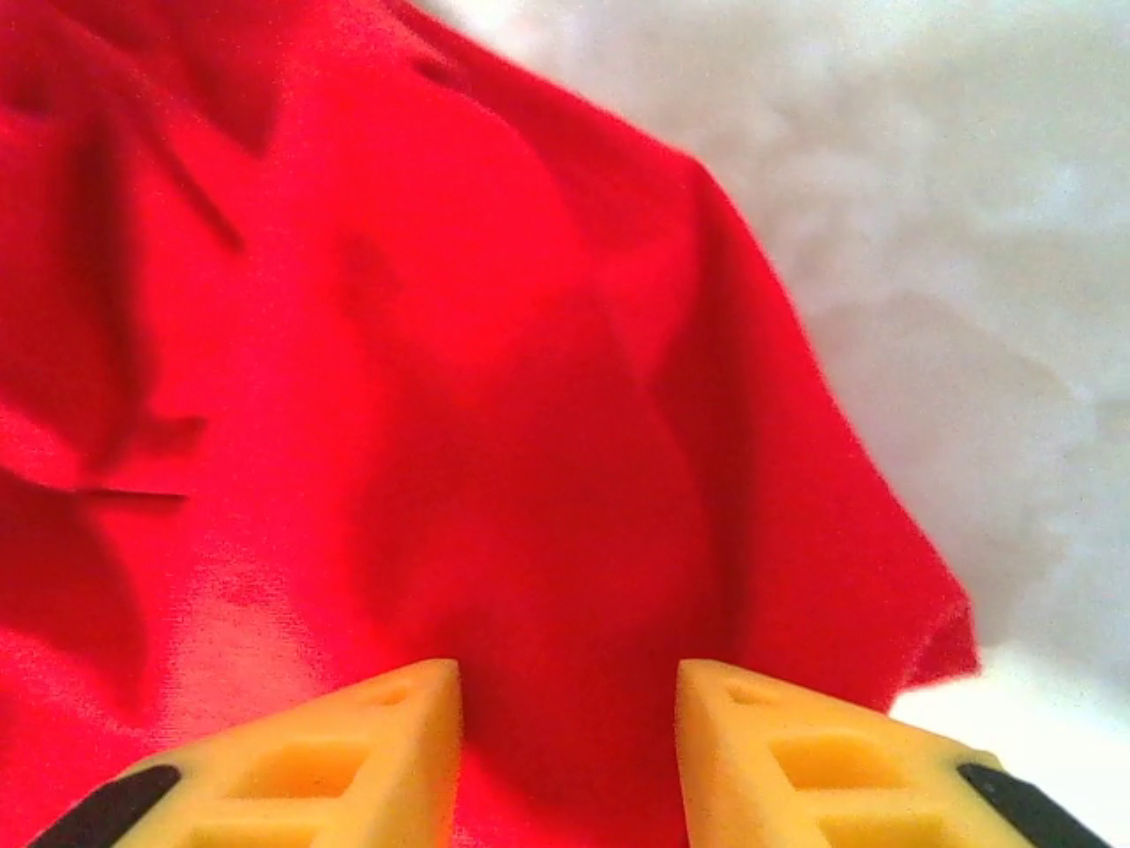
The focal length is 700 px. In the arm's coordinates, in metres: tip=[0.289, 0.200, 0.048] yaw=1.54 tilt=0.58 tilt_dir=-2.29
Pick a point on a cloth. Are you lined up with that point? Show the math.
Cloth: pixel (401, 363)
Going straight down, the gripper lands at: (616, 651)
Error right in the picture: about -0.037 m
Error up in the picture: about 0.045 m
Picture right, in the arm's axes = (cos(yaw), sin(yaw)) = (cos(1.54), sin(1.54)) = (0.031, 1.000)
Picture up, in the arm's axes = (-sin(yaw), cos(yaw)) = (-1.000, 0.031)
Move = error right * picture right + error up * picture up = -0.037 * (0.031, 1.000) + 0.045 * (-1.000, 0.031) = (-0.046, -0.036) m
Goal = tip + move = (0.289, 0.200) + (-0.046, -0.036) = (0.243, 0.164) m
Length of the move = sqrt((-0.046)^2 + (-0.036)^2) = 0.058 m
Lined up (within 0.02 m)? 0.058 >= 0.02, so no
